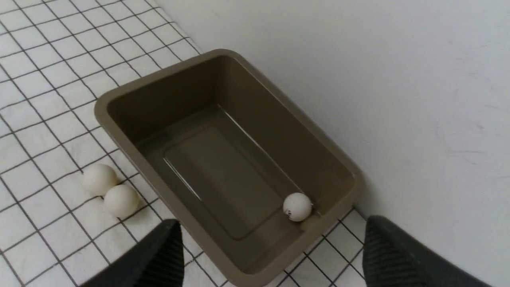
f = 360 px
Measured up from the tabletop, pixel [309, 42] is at 17.5 centimetres.
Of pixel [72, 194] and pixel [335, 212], pixel [72, 194] is lower.
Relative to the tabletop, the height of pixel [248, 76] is 9.0 centimetres.
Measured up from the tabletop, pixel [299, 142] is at 6.9 centimetres.
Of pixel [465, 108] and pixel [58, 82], pixel [58, 82] is lower.
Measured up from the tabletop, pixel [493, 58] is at 29.5 centimetres.
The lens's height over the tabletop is 45.9 centimetres.
